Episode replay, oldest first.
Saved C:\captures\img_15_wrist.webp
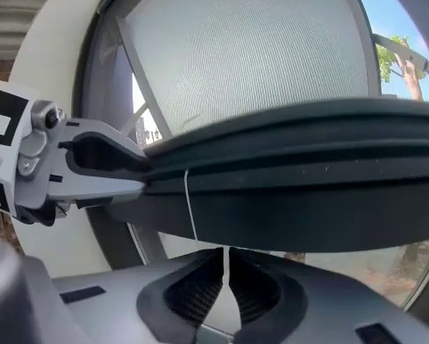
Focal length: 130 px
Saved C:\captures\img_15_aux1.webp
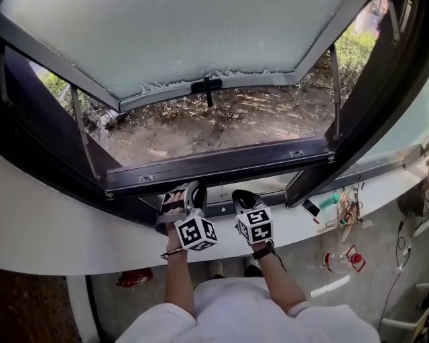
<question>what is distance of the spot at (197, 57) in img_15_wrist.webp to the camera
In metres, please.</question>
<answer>0.380 m</answer>
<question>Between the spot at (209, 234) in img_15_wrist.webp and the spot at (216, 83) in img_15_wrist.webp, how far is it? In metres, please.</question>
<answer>0.447 m</answer>
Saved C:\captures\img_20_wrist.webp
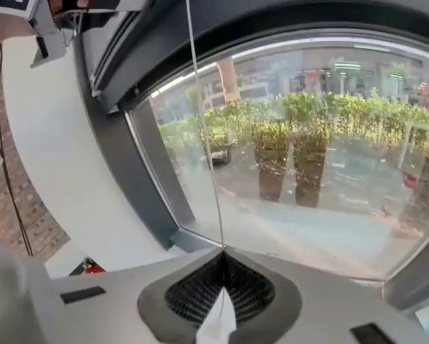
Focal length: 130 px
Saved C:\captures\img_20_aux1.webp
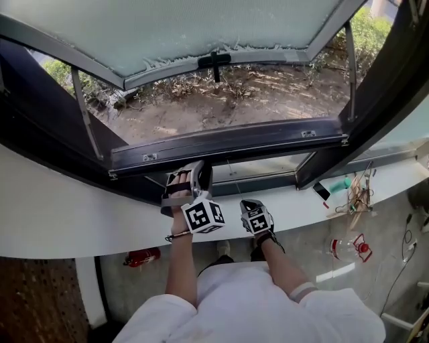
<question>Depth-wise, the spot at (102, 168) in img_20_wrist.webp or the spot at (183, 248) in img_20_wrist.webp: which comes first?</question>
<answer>the spot at (102, 168) in img_20_wrist.webp</answer>
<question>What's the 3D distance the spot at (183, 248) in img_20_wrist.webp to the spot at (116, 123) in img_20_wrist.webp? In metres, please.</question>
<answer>0.545 m</answer>
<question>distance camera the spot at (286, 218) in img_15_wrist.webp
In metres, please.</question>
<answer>0.104 m</answer>
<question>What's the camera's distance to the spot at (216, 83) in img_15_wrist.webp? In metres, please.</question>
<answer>0.406 m</answer>
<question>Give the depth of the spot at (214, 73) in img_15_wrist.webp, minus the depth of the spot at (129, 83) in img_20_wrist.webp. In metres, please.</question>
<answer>0.169 m</answer>
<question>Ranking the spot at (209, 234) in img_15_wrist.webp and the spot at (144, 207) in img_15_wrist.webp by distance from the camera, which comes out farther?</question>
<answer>the spot at (144, 207) in img_15_wrist.webp</answer>
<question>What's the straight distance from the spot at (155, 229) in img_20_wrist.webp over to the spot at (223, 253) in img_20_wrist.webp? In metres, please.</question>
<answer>0.534 m</answer>
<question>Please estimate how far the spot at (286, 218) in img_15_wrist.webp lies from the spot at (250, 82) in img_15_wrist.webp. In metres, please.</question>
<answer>0.410 m</answer>
